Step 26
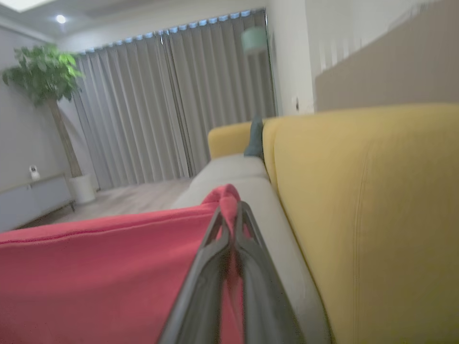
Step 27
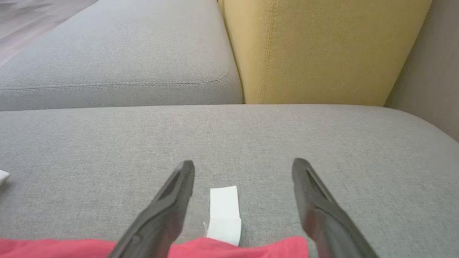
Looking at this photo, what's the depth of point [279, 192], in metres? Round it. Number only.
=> 0.2
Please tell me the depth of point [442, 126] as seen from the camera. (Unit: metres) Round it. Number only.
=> 0.4
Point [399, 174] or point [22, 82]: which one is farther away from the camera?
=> point [22, 82]
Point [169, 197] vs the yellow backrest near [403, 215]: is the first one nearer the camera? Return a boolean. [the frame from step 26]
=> False
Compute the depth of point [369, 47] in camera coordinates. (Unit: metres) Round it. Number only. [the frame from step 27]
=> 0.4
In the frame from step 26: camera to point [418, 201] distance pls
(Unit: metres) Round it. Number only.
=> 0.3
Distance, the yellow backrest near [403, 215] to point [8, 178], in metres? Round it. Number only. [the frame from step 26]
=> 3.4
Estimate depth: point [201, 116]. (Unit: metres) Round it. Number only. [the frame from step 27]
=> 0.4
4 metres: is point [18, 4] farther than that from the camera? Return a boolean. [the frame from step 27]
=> False
